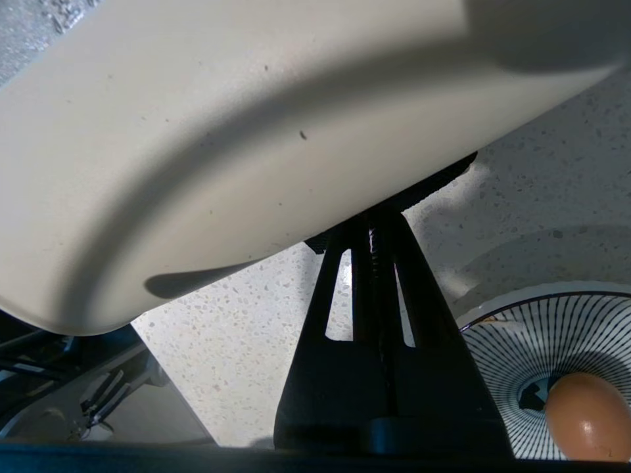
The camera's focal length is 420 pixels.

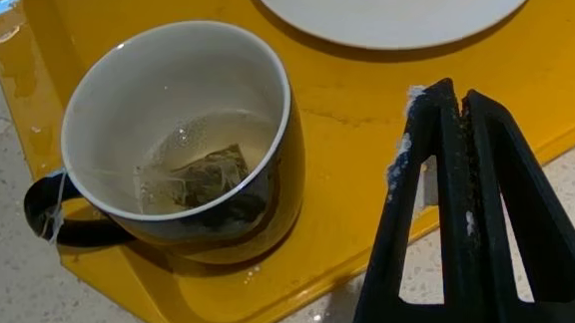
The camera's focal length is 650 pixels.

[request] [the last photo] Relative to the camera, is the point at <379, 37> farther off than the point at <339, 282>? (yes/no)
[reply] yes
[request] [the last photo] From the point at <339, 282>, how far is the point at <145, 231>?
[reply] Roughly 10.8 centimeters.
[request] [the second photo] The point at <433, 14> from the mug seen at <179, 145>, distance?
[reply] roughly 16.6 centimeters
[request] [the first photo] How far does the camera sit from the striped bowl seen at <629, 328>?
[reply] Estimated at 22.2 centimeters.
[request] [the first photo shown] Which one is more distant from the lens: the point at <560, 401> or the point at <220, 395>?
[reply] The point at <220, 395>, it's more distant.
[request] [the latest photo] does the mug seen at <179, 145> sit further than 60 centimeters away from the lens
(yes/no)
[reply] no
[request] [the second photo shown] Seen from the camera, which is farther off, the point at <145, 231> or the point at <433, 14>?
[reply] The point at <433, 14>, it's more distant.
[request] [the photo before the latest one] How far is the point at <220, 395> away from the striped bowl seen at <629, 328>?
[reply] 26.9 centimeters or so.
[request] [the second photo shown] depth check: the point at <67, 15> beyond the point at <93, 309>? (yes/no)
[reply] yes
